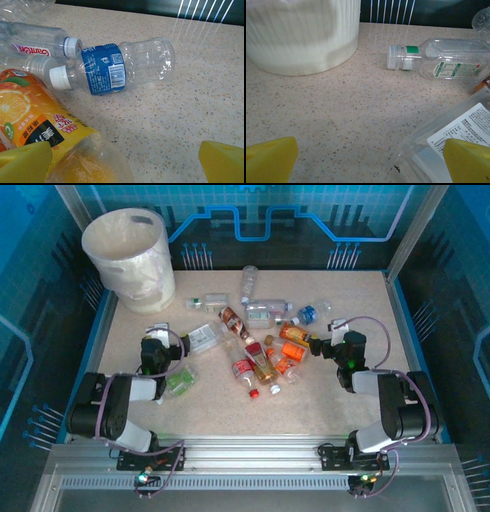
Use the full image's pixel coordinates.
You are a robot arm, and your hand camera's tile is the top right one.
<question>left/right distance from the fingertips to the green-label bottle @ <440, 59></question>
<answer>right: 0.110 m</answer>
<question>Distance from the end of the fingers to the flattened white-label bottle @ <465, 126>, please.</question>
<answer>0.103 m</answer>
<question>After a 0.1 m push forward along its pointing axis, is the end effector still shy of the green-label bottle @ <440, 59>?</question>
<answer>yes</answer>
